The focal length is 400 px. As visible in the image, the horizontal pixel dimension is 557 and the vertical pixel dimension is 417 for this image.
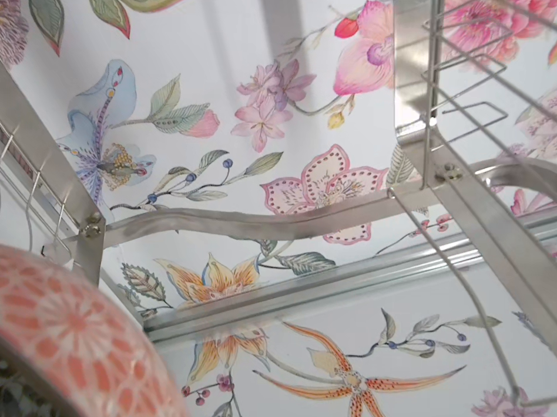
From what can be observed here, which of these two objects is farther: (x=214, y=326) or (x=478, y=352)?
(x=214, y=326)

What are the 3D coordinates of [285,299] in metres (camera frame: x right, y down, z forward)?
(0.004, 0.129, 0.611)

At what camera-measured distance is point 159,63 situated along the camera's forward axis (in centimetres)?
37.2

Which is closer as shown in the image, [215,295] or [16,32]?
[16,32]

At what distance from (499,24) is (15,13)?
454 millimetres

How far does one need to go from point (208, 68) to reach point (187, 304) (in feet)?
1.202

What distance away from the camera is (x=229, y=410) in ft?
1.768

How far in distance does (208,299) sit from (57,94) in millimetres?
372

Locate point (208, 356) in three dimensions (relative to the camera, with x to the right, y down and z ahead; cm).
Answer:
(-11.2, 21.4, 59.2)

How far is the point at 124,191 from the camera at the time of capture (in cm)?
45.9

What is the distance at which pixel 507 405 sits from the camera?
51.3 centimetres

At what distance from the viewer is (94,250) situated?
318 millimetres

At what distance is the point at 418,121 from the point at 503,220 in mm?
93

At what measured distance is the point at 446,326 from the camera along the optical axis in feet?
1.903

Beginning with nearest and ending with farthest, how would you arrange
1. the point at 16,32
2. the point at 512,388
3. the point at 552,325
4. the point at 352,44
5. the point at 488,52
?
the point at 552,325 < the point at 16,32 < the point at 352,44 < the point at 488,52 < the point at 512,388

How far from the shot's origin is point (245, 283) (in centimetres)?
61.1

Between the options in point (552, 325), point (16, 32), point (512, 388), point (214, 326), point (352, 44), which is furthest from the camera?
point (214, 326)

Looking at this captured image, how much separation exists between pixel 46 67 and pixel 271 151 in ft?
0.839

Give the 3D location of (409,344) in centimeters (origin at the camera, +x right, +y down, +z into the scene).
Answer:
(16.3, 16.9, 57.0)

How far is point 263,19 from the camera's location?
37.3 centimetres

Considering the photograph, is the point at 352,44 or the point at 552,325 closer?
the point at 552,325

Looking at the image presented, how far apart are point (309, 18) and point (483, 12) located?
6.62 inches

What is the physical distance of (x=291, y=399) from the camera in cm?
54.0
